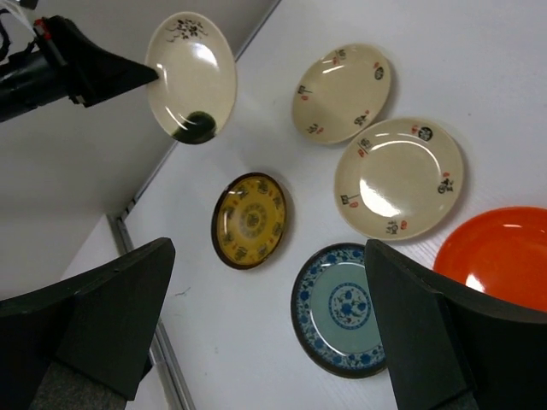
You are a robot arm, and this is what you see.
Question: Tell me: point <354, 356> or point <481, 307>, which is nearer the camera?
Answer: Should be point <481, 307>.

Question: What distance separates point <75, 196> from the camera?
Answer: Somewhere near 0.724 m.

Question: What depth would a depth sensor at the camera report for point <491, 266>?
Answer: The camera is 0.326 m from point <491, 266>.

